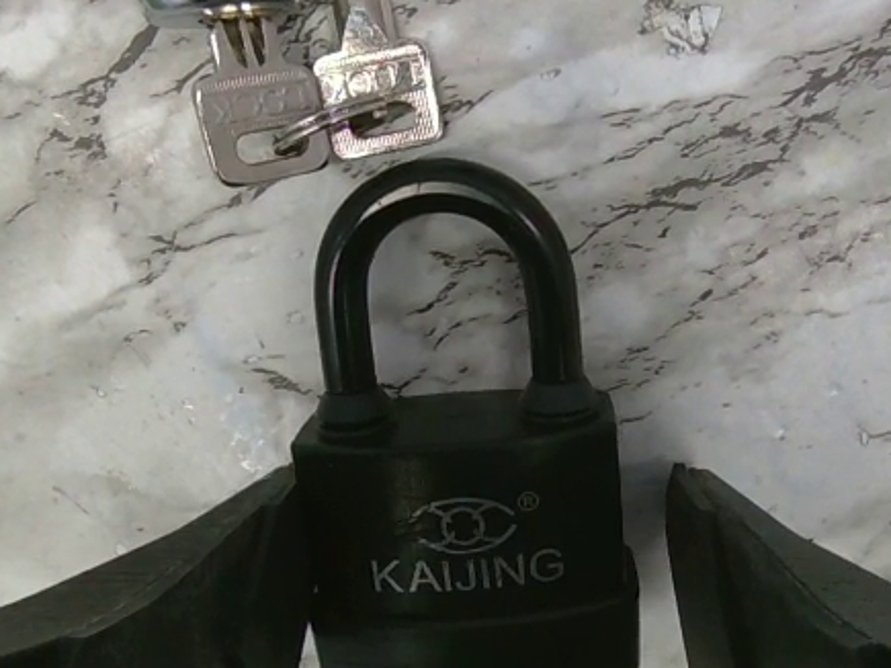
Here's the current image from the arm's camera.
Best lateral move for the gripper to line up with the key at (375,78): left.
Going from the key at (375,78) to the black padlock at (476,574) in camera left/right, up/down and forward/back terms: 1.5 centimeters right, 7.8 centimeters down and 0.4 centimeters forward.
